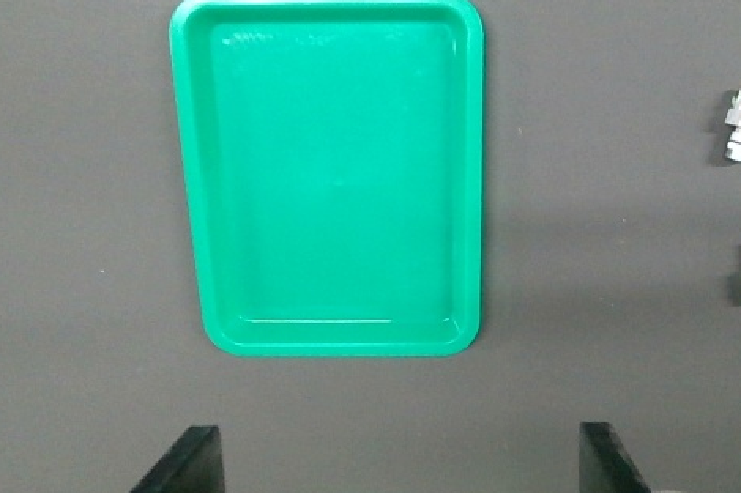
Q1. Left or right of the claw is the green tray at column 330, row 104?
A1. left

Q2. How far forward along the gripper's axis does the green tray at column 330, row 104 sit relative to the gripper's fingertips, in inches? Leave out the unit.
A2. 15.8

